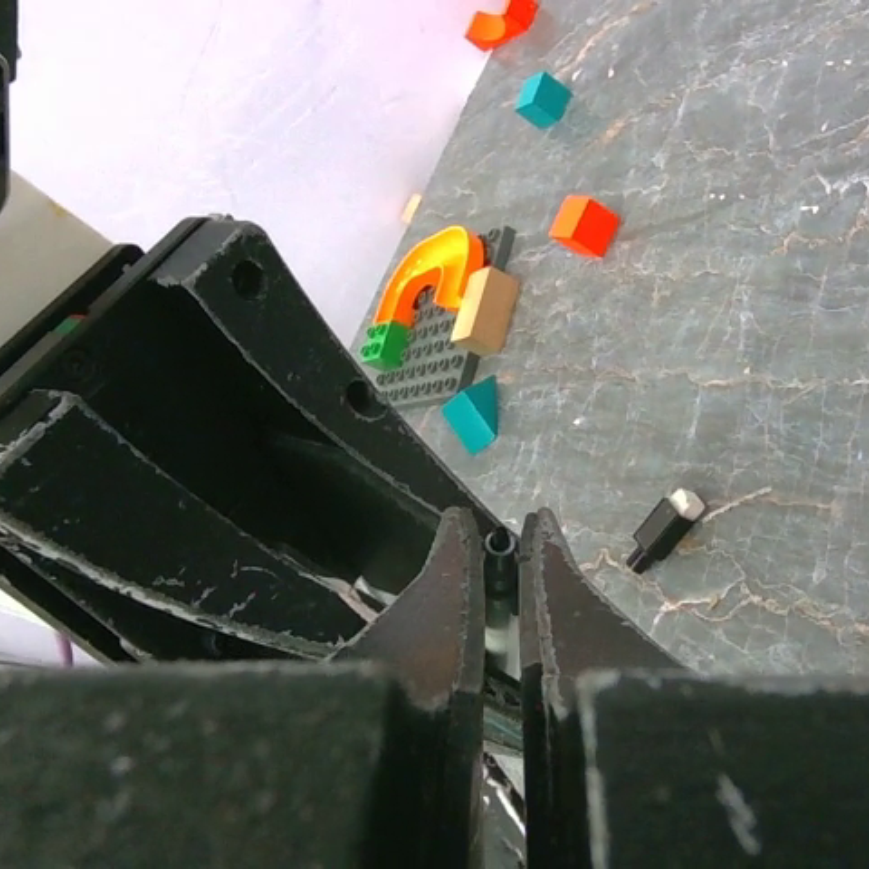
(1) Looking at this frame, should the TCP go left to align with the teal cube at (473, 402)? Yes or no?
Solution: Yes.
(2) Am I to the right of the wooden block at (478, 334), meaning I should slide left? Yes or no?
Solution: Yes.
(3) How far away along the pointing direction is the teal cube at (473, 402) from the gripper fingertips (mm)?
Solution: 230 millimeters.
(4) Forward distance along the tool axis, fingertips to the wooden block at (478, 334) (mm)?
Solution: 279 millimeters.
